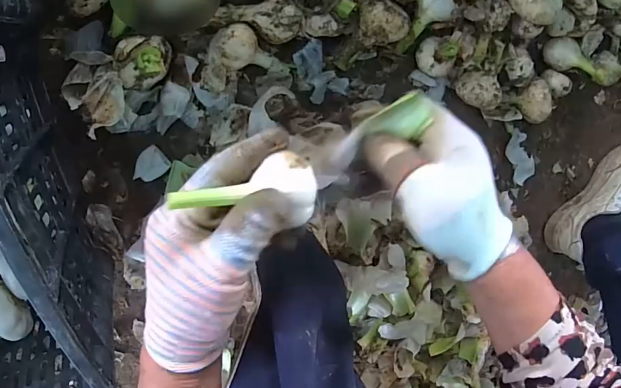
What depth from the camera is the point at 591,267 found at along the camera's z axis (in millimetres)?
499

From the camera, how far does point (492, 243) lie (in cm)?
25.8

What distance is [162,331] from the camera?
235 mm

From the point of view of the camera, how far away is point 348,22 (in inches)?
14.77

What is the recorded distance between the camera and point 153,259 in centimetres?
22.7

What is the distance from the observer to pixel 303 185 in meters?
0.234

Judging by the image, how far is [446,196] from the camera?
251 millimetres

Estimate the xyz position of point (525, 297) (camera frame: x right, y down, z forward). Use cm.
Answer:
(15.5, 6.8, 26.0)

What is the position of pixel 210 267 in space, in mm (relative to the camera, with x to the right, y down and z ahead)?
(-55, 39, 218)

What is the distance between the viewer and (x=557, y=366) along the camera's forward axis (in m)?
0.259

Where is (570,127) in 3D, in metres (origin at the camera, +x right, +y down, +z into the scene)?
(0.389, -0.122, 0.535)

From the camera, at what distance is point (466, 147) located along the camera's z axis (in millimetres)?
259

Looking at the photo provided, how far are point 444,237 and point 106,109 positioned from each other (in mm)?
320

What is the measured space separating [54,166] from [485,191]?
0.400 m
